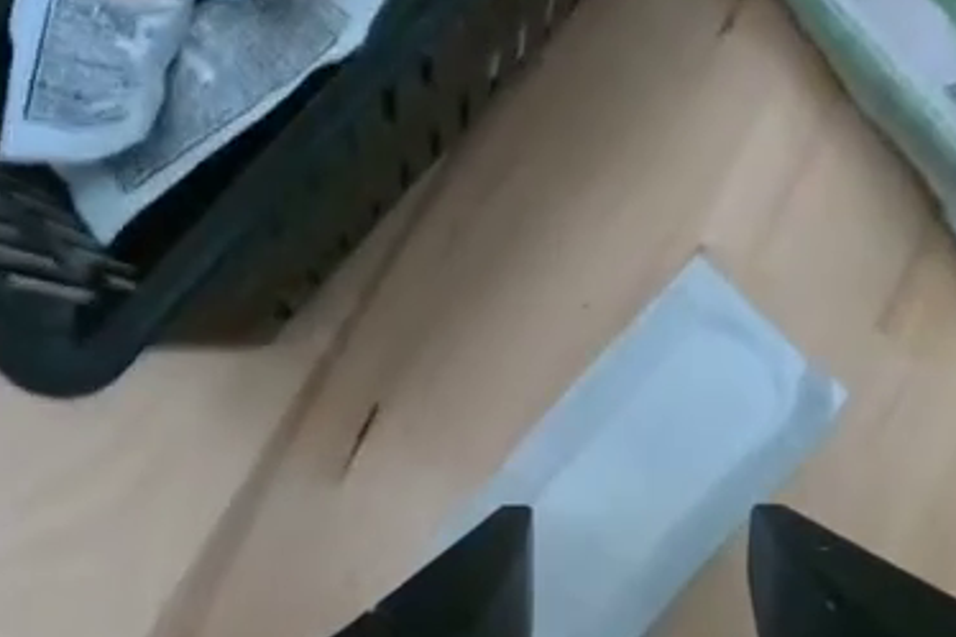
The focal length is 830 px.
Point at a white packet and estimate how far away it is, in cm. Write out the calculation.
Position in the image: (95, 16)
Edges: (13, 44), (165, 86)
Apparent size = √((165 - 13)² + (86 - 44)²) = 158 px
Real size ≈ 2.3 cm
Distance from the camera = focal length × real size / apparent size = 830 × 2.3 / 158 = 12.1 cm
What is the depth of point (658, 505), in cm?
12.8
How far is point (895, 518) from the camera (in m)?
0.129
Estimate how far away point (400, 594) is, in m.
0.078
